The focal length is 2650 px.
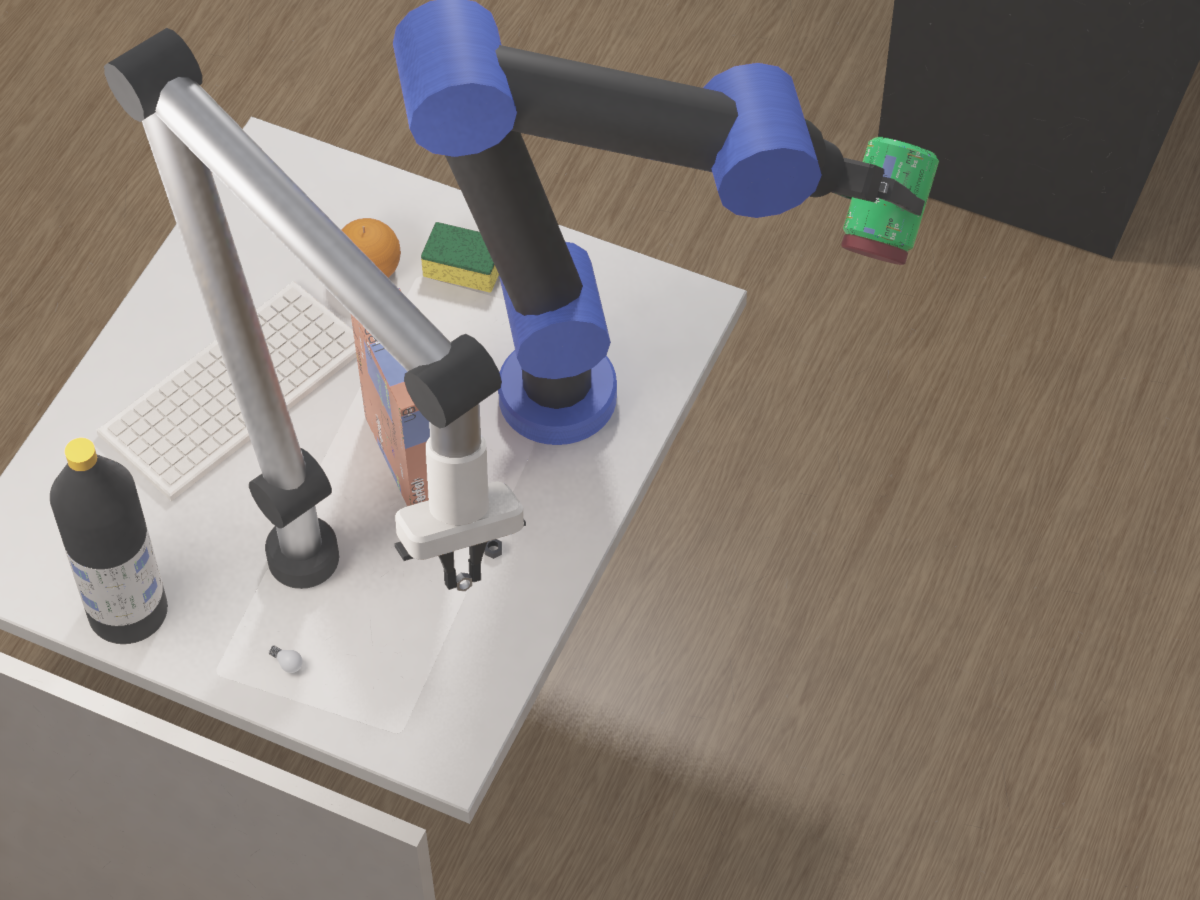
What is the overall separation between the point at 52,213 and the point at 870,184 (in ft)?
5.687

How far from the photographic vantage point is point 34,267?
3.990 metres

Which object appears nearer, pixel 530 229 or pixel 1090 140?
pixel 530 229

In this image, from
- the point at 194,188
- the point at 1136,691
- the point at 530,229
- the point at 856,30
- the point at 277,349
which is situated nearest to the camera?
the point at 194,188

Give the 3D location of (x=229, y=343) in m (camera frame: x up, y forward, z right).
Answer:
(0.106, 2.631, -0.367)

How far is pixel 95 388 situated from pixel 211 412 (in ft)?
0.489

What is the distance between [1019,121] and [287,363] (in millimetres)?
1286

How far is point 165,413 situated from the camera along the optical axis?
303.4 centimetres

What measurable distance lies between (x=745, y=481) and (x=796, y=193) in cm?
117.0

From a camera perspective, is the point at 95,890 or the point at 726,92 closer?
the point at 726,92

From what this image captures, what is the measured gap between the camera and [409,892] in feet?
8.799

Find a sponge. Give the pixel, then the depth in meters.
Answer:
(458, 258), 3.128 meters

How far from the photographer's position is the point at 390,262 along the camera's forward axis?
10.226 feet

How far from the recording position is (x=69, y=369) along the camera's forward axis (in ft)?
12.739

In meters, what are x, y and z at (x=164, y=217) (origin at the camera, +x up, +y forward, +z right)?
(0.354, 4.043, -0.663)

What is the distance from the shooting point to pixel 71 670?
3599mm

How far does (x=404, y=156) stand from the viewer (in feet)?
13.477

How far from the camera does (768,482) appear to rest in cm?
376.3

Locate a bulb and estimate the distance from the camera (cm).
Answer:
(287, 659), 284.4 cm
